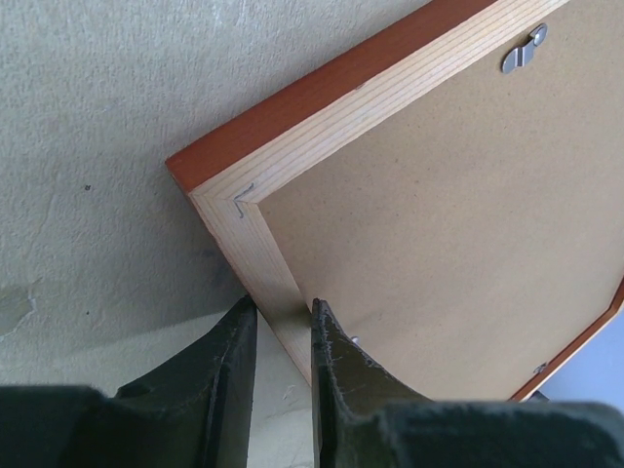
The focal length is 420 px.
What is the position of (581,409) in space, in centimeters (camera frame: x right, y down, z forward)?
(2.3, 1.5, 3.5)

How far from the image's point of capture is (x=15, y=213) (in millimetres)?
94

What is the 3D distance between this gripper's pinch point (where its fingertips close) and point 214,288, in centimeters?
2.6

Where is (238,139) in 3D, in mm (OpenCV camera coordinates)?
(-18, -23, 104)

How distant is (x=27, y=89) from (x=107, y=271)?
0.05 meters

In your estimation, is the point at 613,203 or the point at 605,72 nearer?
the point at 605,72

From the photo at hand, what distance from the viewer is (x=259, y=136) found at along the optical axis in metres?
0.10

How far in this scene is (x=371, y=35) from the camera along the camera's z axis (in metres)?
0.12

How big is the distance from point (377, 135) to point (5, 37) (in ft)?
0.30

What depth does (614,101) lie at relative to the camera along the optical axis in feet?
0.66

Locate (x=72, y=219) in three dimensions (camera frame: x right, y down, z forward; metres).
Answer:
(-0.059, -0.003, 0.102)

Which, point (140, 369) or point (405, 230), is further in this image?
point (405, 230)

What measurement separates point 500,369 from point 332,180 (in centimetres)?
29.8

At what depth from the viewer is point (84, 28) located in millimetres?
83

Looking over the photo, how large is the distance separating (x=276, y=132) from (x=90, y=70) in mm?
42

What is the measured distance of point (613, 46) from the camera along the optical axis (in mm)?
175

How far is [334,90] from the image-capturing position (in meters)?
0.11

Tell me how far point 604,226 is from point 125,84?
0.32m

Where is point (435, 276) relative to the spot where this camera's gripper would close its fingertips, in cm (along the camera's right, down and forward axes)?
(6.8, -0.6, 5.0)

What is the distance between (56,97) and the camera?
0.283 ft

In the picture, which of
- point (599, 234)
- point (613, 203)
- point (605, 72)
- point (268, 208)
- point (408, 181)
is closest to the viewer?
point (268, 208)

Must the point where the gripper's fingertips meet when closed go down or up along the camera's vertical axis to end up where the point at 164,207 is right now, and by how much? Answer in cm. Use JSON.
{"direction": "up", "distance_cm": 3.3}

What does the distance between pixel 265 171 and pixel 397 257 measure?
0.09 m

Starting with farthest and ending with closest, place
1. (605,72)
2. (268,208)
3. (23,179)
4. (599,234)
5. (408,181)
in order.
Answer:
(599,234)
(605,72)
(408,181)
(268,208)
(23,179)

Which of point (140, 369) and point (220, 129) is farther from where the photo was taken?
point (140, 369)

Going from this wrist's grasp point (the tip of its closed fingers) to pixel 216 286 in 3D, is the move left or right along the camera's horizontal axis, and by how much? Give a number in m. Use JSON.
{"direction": "left", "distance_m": 0.022}

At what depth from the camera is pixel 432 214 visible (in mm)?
168
